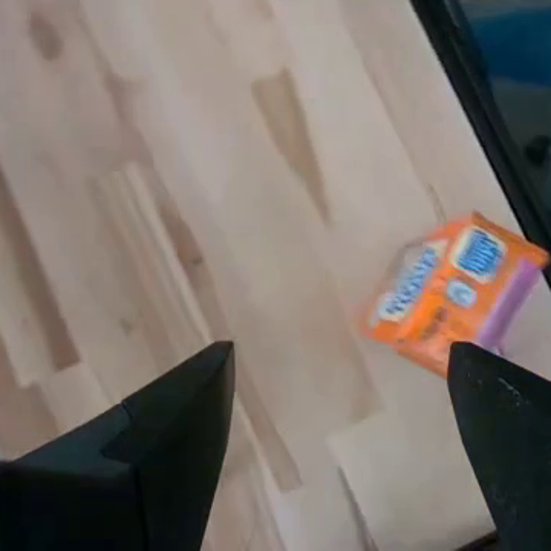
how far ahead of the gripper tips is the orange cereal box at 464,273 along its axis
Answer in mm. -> around 114 mm
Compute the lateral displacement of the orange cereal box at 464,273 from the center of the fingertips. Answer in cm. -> right 6.2 cm
